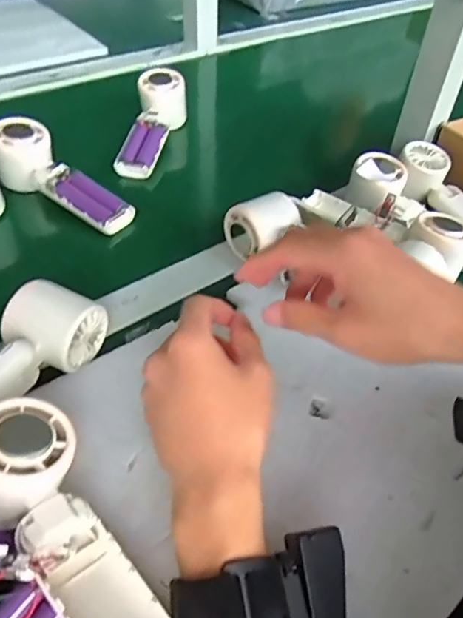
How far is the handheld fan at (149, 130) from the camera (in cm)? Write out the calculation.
Edge pixels: (172, 68), (138, 179)
Physical span ≈ 14.3 cm
Apparent span = √((172 - 138)² + (179 - 68)²) = 116 px
Focal length ≈ 500 px
Depth = focal length × physical span / apparent span = 500 × 14.3 / 116 = 61.6 cm
